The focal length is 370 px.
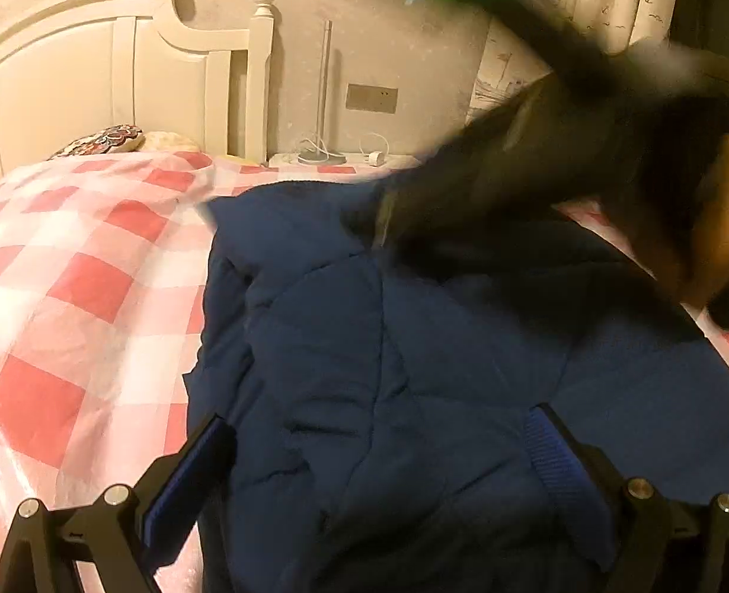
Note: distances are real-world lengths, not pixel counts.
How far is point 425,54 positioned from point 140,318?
49.10 inches

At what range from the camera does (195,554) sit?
0.109 m

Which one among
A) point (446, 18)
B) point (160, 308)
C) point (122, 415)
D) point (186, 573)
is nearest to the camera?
point (186, 573)

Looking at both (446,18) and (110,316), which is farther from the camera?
(446,18)

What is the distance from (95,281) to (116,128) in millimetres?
856

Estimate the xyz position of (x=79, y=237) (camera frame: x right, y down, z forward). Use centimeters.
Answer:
(-23.2, -5.2, 22.8)

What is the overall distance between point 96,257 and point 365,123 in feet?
3.650

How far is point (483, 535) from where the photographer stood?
0.079 metres

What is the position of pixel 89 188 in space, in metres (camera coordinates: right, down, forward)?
(-0.287, -0.117, 0.291)

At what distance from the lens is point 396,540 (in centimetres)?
7.8

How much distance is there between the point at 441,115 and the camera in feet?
3.949

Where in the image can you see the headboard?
(99, 75)

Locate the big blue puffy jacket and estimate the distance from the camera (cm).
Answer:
(437, 378), 11.7 cm

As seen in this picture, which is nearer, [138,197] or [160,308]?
[160,308]

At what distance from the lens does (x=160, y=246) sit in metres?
0.288

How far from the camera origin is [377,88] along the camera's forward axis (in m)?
1.100

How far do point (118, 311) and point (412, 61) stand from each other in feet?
4.015

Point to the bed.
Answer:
[52,295]

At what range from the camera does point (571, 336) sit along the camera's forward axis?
0.132 metres

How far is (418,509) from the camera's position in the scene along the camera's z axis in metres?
0.084
